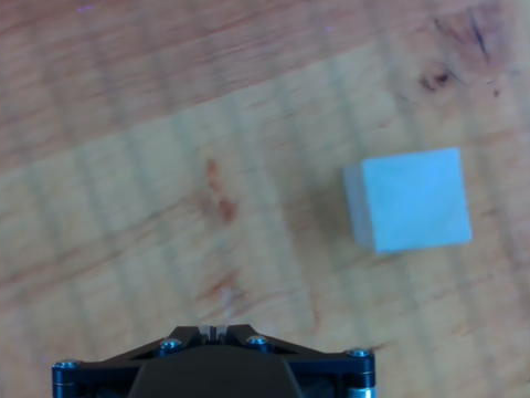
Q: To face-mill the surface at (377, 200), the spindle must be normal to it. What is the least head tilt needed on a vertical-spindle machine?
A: 2°
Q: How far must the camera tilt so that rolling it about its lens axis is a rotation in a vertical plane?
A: 87°
